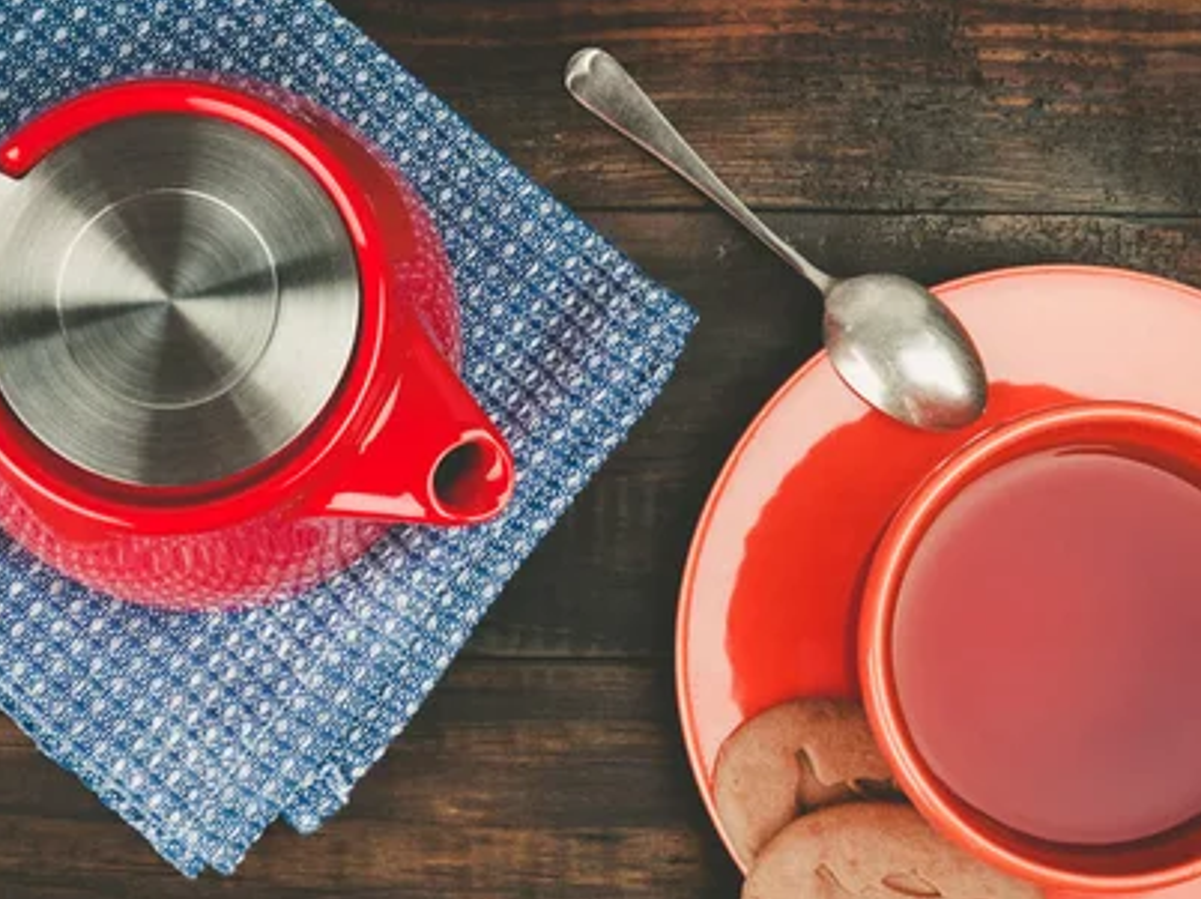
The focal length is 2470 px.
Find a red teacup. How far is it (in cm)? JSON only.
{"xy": [1121, 649], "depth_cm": 50.7}
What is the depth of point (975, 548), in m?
0.506
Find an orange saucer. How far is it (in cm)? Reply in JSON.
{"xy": [1044, 362], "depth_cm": 52.5}
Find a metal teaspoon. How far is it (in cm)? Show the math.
Pixel: (855, 309)
Endpoints: (572, 58), (978, 416)
Span in the image = √((978 − 572)² + (416 − 58)²) = 541 px
Actual span ≈ 11.5 cm
Depth = focal length × actual span / span in the image = 2470 × 11.5 / 541 = 52.5 cm
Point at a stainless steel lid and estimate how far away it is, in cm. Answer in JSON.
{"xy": [168, 300], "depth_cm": 44.9}
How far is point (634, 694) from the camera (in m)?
0.564
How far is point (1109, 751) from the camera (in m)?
0.506
